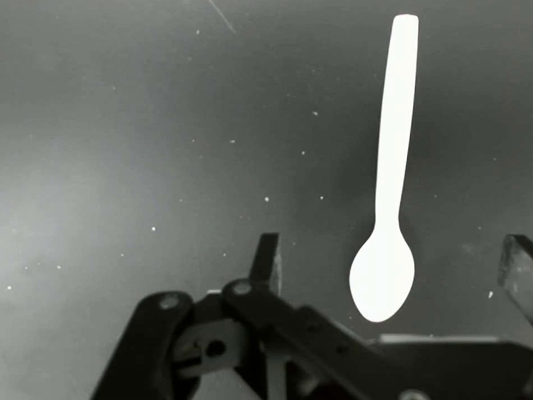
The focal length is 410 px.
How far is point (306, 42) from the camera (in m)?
0.17
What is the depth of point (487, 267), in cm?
21.1
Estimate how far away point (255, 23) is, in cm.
16.8
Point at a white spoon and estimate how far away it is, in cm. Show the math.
Position in the image: (394, 164)
Endpoints: (373, 322), (416, 73)
Size in the image = √((416 - 373)² + (322 - 73)²) = 253 px
Actual size ≈ 12.7 cm
Distance from the camera = focal length × actual size / size in the image = 410 × 12.7 / 253 = 20.6 cm
